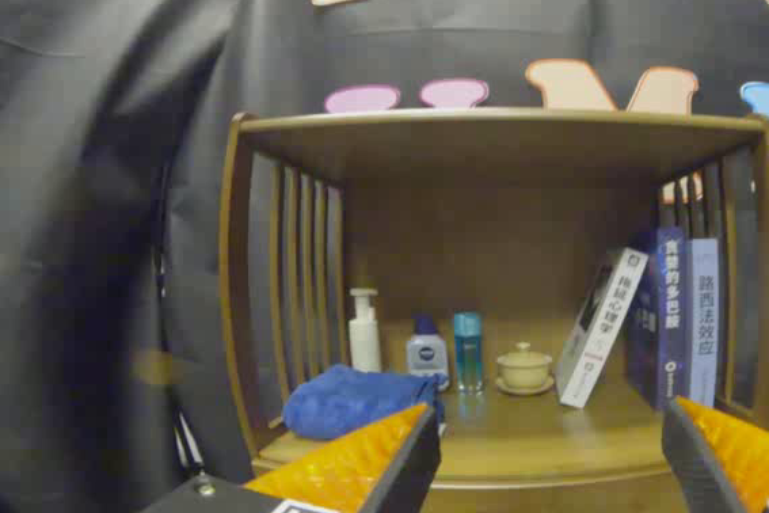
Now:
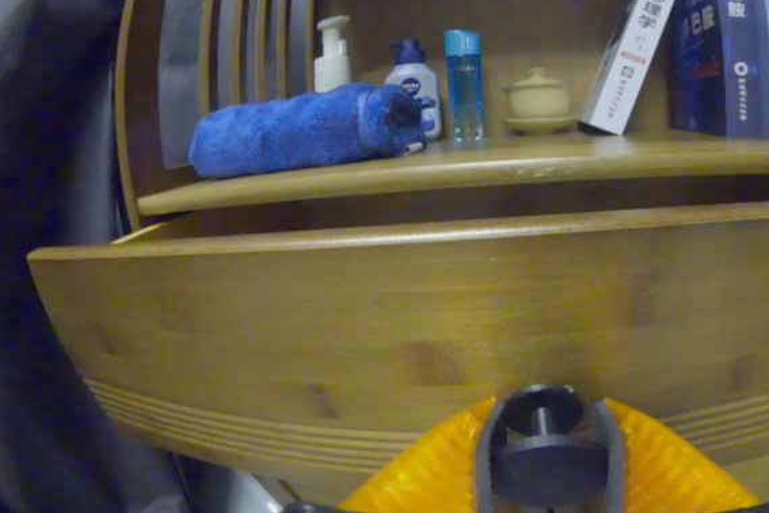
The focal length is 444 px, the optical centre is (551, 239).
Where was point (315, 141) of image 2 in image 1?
hidden
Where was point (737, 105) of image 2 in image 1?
[665, 391]
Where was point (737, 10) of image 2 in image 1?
[672, 321]
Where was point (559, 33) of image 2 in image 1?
[542, 298]
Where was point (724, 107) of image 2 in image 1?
[656, 391]
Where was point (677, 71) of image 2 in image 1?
[630, 339]
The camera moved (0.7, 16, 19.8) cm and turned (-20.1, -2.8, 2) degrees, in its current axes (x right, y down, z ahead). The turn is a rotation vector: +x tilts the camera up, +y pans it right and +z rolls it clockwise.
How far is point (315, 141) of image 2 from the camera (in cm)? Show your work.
Same point in image 1: hidden, so can't triangulate
Depth by eye ≈ 25.8 cm
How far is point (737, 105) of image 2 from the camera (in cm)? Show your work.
Same point in image 1: (665, 391)
Lens distortion: too large to triangulate
Depth by eye ≈ 35.8 cm
